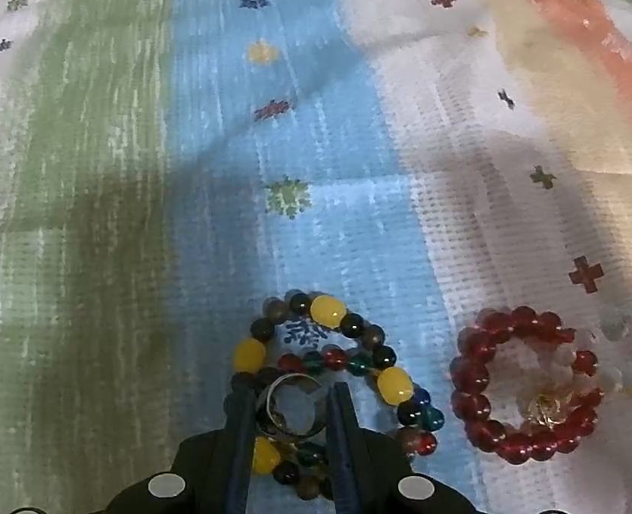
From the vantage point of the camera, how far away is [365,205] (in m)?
0.213

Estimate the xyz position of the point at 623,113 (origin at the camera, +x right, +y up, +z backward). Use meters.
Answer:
(0.226, 0.108, -0.276)

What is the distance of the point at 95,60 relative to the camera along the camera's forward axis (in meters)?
0.250

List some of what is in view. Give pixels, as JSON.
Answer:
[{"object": "multicoloured bead bracelet", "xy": [359, 361]}, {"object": "metal ring", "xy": [290, 410]}]

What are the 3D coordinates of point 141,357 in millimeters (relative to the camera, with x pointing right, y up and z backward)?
(-69, -39, -173)

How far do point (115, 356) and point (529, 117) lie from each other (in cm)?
25.7

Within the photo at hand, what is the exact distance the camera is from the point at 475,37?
0.918 ft

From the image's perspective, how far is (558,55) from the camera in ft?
0.978

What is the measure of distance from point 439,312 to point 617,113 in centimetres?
22.6

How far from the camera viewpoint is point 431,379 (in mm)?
179

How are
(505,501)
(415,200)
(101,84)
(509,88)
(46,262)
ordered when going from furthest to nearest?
(509,88)
(101,84)
(415,200)
(46,262)
(505,501)

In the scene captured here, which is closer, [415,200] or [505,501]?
[505,501]

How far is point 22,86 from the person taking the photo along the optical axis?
23.6cm

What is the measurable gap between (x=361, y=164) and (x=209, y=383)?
0.408 ft

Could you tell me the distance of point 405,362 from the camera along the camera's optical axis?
181mm

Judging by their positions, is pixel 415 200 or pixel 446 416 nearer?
pixel 446 416

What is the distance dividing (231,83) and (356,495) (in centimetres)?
22.8

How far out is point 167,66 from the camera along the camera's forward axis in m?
0.250
